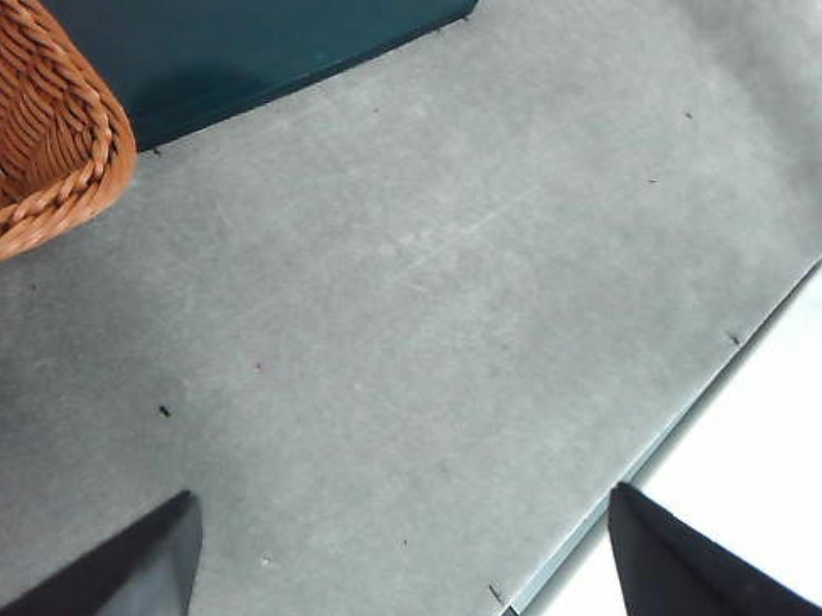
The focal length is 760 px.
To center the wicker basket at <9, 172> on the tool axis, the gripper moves 16.0 centimetres left and 2.0 centimetres up.
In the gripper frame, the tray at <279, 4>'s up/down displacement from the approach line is 8.8 centimetres up.
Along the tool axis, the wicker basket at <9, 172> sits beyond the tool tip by 20.4 centimetres.
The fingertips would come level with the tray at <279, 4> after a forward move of 33.7 centimetres.
